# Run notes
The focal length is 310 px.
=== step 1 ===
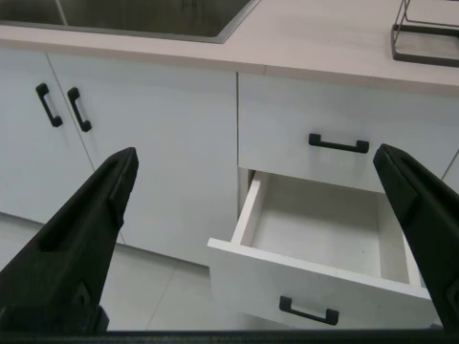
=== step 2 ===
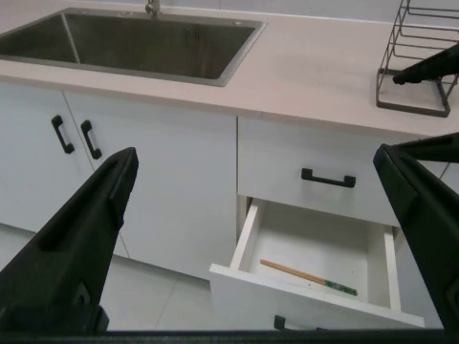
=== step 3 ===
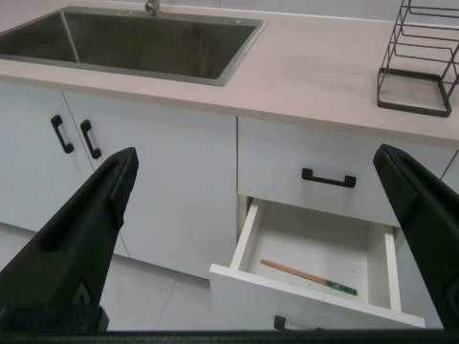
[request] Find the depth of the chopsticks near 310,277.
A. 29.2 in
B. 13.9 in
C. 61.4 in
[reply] A
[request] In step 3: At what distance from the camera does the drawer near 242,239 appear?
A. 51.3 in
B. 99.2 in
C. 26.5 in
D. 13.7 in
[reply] C
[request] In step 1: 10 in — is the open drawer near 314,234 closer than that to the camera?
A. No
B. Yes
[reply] A
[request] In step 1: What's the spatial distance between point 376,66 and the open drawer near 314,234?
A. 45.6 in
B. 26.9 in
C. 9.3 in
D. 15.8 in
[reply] D
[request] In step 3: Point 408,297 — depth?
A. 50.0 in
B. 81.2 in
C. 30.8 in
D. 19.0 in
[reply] C
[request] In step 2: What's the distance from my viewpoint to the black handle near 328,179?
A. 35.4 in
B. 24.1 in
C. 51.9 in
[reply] B
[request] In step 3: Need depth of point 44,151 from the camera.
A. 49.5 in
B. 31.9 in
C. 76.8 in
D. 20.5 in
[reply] B
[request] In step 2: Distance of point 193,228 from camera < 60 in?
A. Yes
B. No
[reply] A
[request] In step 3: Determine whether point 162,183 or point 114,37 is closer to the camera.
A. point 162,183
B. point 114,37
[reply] A
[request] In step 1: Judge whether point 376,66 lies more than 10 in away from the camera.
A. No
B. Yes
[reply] B
